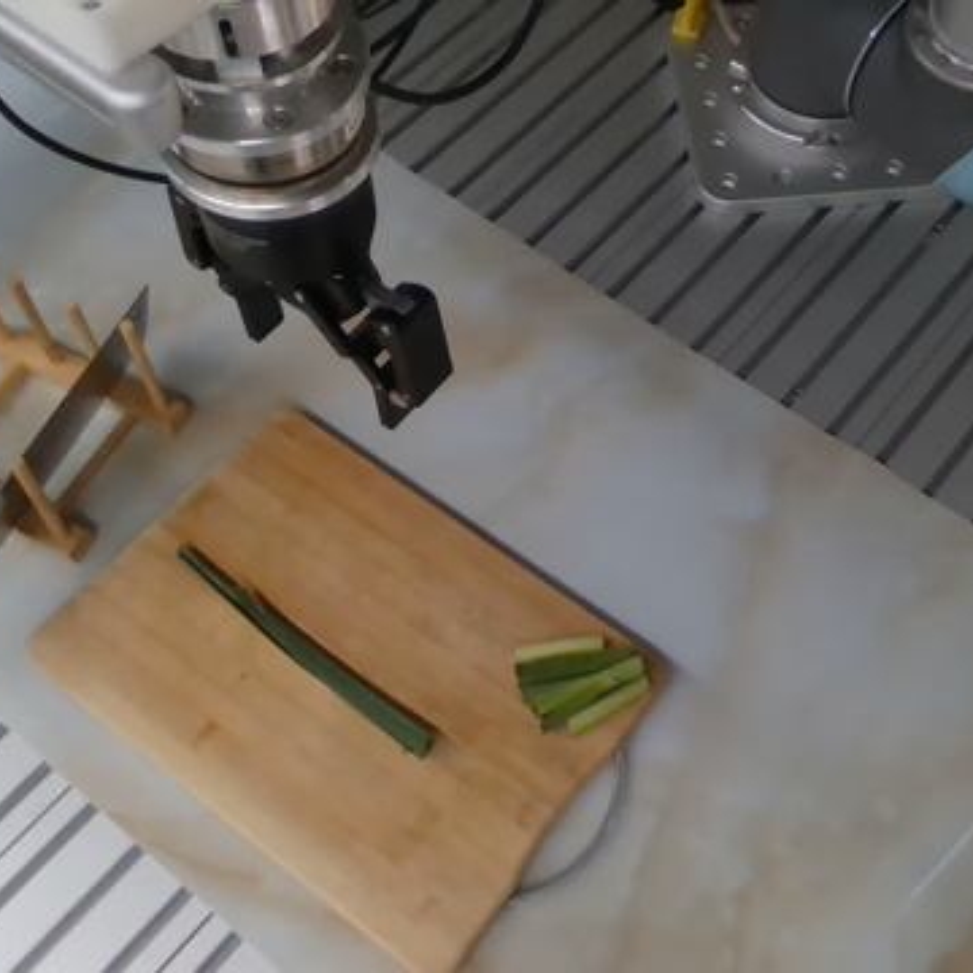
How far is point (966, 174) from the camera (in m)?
0.879
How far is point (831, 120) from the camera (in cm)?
99.3
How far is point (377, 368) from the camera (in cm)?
58.4
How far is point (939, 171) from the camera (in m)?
0.900
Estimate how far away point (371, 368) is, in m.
0.584
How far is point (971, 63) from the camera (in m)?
0.824
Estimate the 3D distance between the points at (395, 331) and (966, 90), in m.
0.493
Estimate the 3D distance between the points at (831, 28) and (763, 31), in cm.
7.0
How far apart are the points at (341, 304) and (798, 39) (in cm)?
53.3
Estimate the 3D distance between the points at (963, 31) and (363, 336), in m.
0.475
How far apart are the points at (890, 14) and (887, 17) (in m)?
0.003
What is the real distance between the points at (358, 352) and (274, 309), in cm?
9.9
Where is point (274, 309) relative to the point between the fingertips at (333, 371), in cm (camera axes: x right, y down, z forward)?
-3.2, -3.3, 0.4
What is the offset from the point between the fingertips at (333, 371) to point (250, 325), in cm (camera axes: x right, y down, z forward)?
-4.3, -2.3, -0.4
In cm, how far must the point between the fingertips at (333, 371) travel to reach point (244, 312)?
5.4
